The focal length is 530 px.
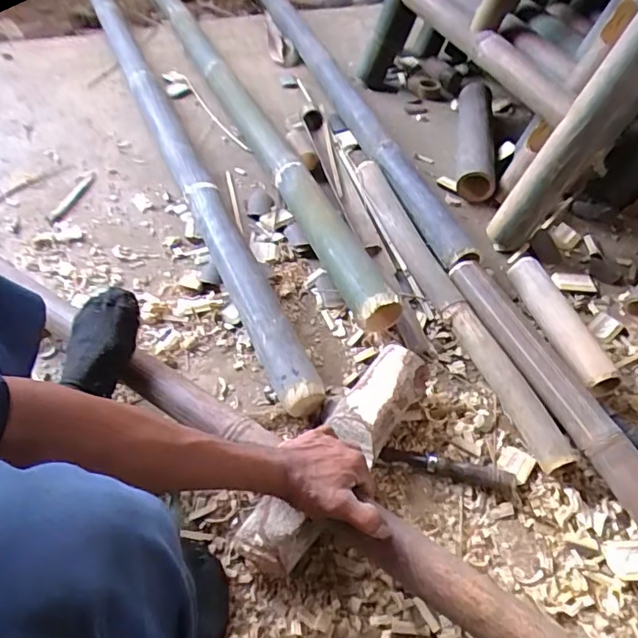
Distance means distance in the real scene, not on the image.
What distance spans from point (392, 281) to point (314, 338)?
17.0 cm

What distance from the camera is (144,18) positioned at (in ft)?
5.516

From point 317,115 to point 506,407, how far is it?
71.6cm

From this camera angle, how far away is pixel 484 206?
101.6 cm

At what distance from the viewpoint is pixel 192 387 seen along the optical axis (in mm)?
658

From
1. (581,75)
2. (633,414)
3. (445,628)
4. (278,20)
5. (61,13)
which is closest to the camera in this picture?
(445,628)

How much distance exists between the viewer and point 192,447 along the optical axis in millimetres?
454

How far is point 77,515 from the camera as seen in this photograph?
21.9cm

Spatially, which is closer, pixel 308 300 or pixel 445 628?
pixel 445 628

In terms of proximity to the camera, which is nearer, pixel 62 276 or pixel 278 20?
pixel 62 276

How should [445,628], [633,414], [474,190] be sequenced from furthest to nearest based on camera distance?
[474,190], [633,414], [445,628]

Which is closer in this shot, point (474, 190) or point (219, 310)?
point (219, 310)

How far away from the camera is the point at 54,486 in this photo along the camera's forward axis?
225 millimetres

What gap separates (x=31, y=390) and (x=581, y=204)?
100.8cm

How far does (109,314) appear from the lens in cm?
66.2

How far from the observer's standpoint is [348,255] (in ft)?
2.770

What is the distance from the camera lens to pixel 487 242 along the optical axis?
0.973m

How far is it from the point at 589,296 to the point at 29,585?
901 millimetres

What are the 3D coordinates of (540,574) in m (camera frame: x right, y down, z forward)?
(0.257, 0.297, 0.619)

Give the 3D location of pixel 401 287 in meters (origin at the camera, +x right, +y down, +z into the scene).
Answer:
(0.137, -0.052, 0.880)

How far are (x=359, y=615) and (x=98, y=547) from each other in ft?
1.502

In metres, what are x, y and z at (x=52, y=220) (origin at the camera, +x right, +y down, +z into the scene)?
(-0.490, -0.181, 0.969)

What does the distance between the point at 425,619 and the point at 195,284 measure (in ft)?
1.899
